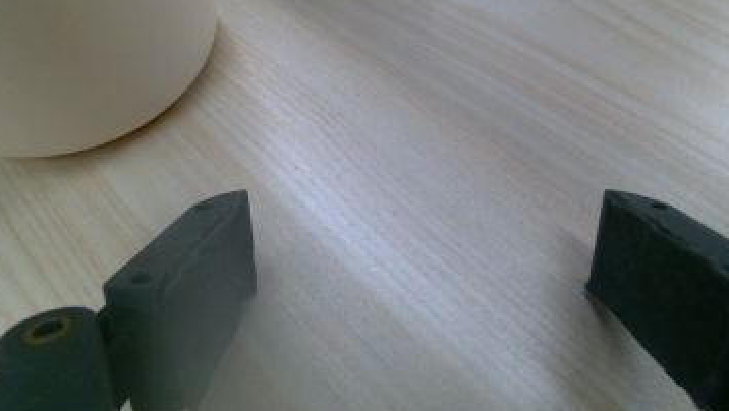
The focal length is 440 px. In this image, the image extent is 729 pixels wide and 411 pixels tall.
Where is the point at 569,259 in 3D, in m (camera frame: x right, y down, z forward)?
(0.049, 0.013, 0.104)

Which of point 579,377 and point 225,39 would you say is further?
point 225,39

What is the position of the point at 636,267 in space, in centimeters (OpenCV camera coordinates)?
(4.8, 1.1, 7.5)

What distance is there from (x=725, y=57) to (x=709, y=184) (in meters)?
0.050

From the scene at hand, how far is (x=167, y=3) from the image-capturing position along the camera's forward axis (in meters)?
0.111

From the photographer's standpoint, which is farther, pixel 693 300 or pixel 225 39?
pixel 225 39

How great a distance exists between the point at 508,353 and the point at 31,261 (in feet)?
0.371

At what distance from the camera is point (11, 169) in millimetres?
122

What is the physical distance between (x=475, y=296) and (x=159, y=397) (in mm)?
66

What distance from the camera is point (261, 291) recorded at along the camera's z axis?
103mm

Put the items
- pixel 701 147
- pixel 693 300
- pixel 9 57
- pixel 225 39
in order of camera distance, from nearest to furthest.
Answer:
pixel 693 300 < pixel 9 57 < pixel 701 147 < pixel 225 39

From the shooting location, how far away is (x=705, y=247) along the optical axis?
6.4cm

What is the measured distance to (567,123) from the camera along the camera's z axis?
12.2cm

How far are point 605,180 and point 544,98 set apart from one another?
30 mm

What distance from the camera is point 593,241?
4.16 inches

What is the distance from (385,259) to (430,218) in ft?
0.051

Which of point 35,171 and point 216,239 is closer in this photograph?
point 216,239

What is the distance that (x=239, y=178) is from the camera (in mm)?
118

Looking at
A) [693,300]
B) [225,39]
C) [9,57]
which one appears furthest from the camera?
[225,39]

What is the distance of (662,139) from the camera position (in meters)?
0.118

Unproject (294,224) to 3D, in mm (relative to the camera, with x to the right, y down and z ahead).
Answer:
(-17, 5, 111)

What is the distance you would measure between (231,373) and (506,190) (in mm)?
78

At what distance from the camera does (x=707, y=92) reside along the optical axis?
0.125 m
